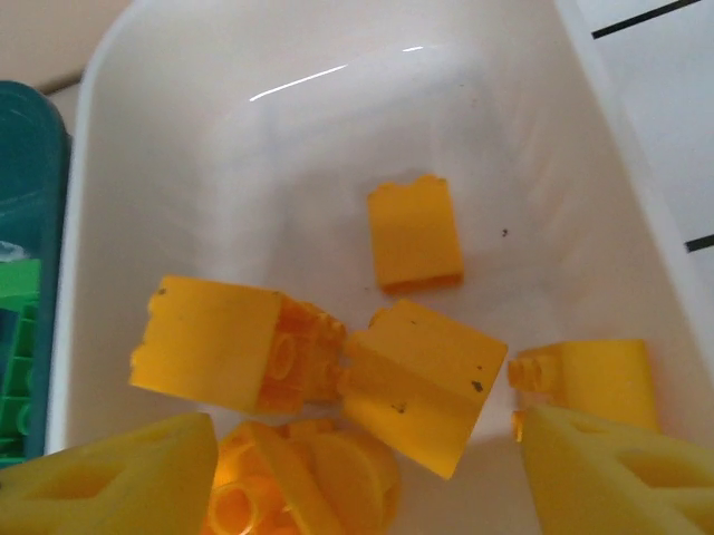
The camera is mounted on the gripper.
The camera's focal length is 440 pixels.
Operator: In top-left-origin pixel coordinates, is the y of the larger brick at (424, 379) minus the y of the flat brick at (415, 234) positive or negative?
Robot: positive
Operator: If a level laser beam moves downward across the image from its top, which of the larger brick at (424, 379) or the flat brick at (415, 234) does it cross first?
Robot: the flat brick
